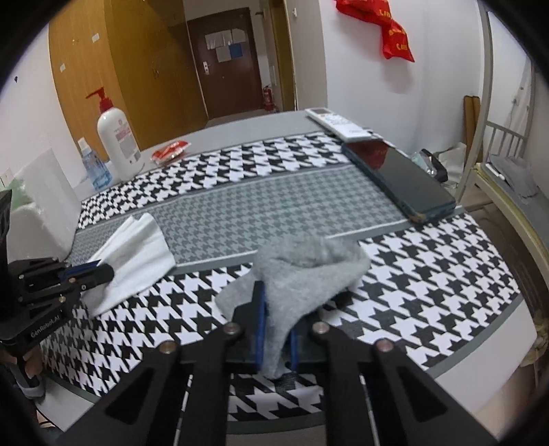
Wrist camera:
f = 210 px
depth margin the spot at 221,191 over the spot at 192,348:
17.7 cm
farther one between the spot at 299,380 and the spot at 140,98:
the spot at 140,98
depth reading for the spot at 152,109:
131.9 cm
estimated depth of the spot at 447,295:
11.7 cm
